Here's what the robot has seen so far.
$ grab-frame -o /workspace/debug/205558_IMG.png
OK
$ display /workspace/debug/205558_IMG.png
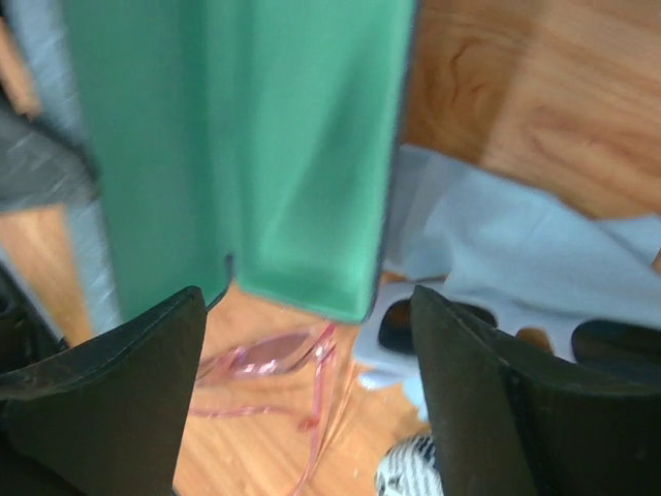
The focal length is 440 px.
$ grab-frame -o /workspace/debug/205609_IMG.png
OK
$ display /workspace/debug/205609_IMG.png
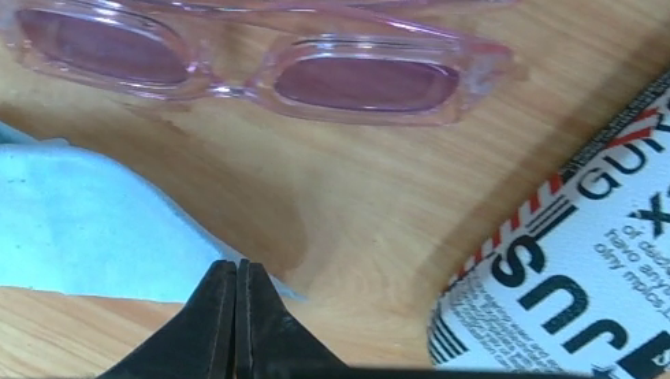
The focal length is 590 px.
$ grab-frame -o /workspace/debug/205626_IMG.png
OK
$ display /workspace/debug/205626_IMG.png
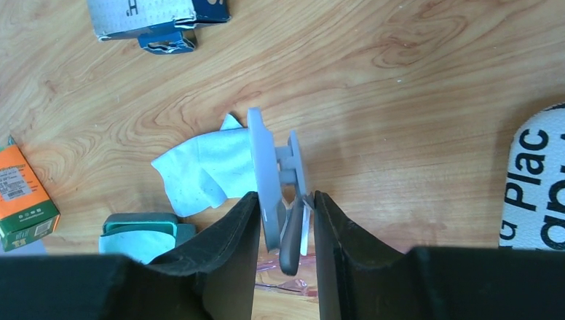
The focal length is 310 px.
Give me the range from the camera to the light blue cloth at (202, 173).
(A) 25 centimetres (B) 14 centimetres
A

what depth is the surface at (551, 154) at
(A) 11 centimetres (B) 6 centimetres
A

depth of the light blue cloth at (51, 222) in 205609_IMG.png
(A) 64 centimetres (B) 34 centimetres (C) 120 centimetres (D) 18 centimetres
D

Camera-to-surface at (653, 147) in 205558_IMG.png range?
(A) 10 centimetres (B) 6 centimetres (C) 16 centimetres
C

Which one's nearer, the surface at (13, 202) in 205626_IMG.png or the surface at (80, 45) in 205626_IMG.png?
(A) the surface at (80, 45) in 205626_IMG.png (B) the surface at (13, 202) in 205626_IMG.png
A

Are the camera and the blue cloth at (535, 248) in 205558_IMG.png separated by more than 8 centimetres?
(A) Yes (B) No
A

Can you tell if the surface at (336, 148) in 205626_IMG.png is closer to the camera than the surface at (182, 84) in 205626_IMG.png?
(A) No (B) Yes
B

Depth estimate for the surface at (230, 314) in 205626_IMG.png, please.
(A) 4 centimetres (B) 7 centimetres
B

